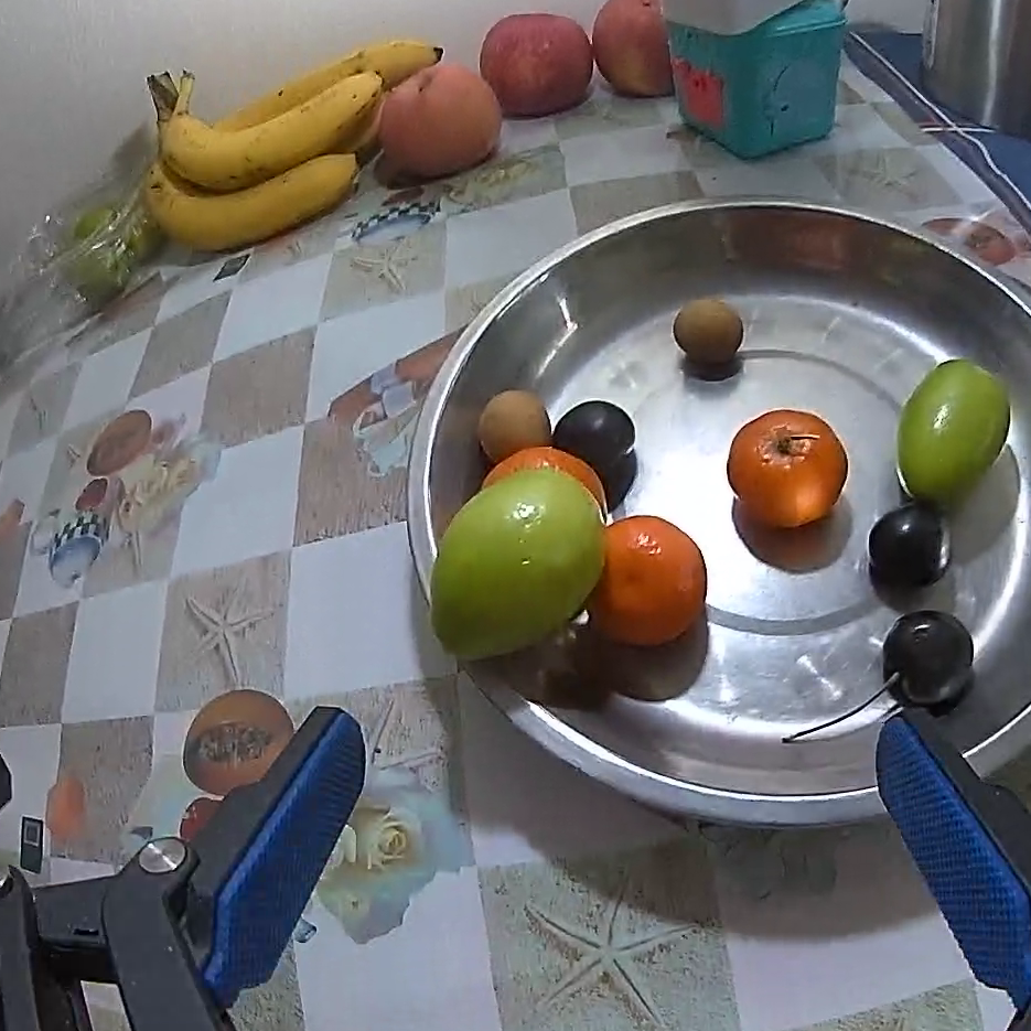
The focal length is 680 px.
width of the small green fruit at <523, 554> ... 4.9 centimeters
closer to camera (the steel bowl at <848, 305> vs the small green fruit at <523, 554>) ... The small green fruit
